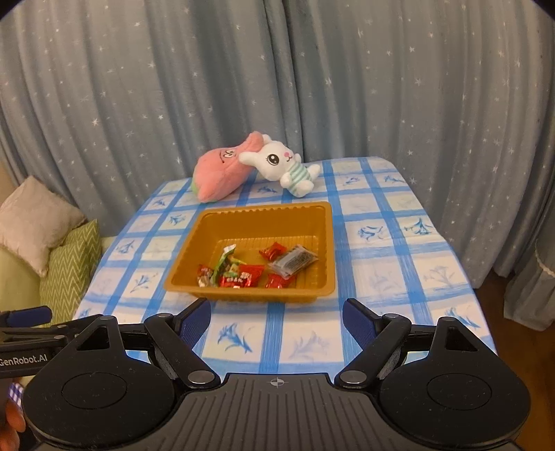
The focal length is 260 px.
Q1. Kindly provide the distance between the point at 393,69 and the point at 229,272. (in millimetres)
A1. ~768 mm

Q2. Which is nearer in depth, the point at 261,292 or the point at 229,272?
A2. the point at 261,292

Q3. How far is the point at 263,223 from me, looking through this camera? (in millimetres)
A3. ~524 mm

Q4. Please report the distance between the lens and the point at 393,69. (in millimetres)
A4. ~629 mm

